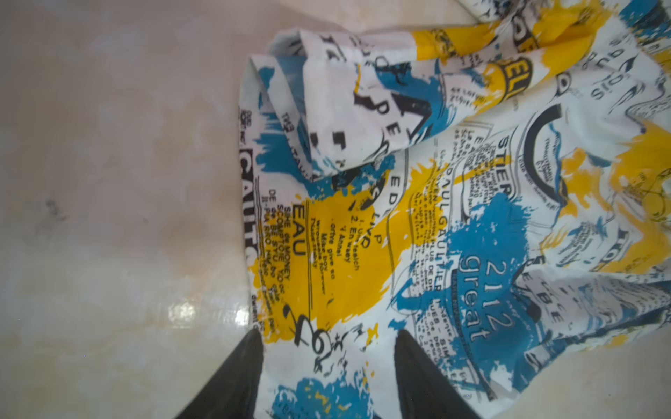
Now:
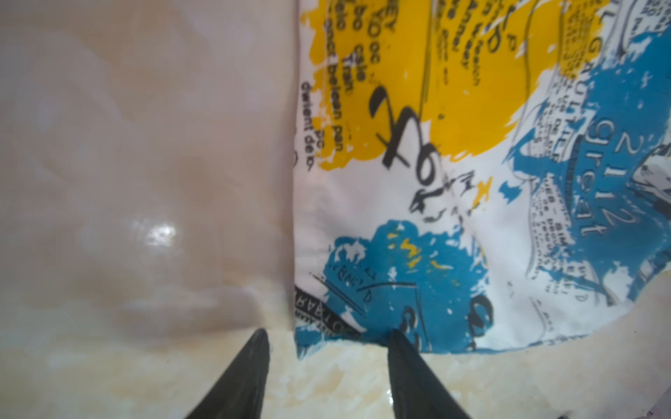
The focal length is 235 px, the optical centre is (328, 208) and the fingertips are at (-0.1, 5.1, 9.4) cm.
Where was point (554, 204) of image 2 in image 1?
[439, 324]
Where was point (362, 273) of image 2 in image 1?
[299, 410]
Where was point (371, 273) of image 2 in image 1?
[305, 411]
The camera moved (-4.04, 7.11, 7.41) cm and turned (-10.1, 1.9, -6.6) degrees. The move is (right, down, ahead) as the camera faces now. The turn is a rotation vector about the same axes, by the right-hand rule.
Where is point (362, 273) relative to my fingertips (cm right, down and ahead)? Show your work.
In image 1: (299, 410)
Lens distortion: small, but non-square pixels can throw off triangulation
Depth by eye ≈ 9.7 cm
Right of the camera ≈ 1.4 cm
Down from the camera ≈ 2.5 cm
Offset = (right, down, depth) - fingertips = (1.4, 2.5, 9.7) - (-0.1, 5.1, 9.4) = (1.5, -2.6, 0.3) cm
Between the fingers? no
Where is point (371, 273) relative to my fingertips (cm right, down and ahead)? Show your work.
In image 1: (305, 411)
Lens distortion: small, but non-square pixels can throw off triangulation
Depth by eye ≈ 9.8 cm
Right of the camera ≈ 1.8 cm
Down from the camera ≈ 2.5 cm
Offset = (right, down, depth) - fingertips = (1.8, 2.5, 9.8) - (-0.1, 5.1, 9.4) = (1.9, -2.6, 0.4) cm
Between the fingers? no
